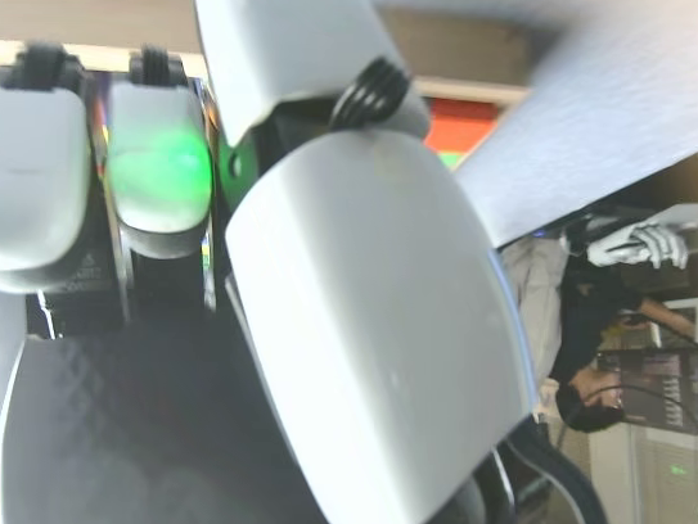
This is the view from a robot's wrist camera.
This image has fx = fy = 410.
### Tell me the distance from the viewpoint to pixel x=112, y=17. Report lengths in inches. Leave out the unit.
5.7

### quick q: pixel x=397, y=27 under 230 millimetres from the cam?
Yes.

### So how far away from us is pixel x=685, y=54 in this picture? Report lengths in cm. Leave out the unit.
19.6

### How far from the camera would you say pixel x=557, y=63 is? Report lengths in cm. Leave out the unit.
20.3

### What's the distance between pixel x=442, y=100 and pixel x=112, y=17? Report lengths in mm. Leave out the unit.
133

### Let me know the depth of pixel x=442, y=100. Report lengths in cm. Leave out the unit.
18.1

